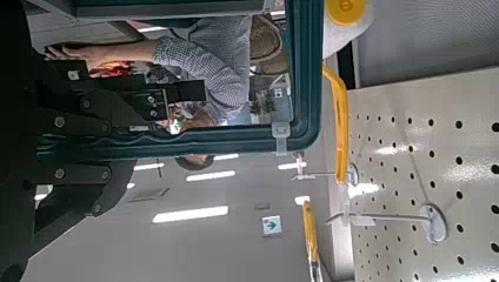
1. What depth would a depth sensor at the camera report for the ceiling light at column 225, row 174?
143 inches
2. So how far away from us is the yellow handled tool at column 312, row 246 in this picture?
16 inches
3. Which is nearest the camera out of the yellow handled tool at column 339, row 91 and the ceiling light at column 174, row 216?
the yellow handled tool
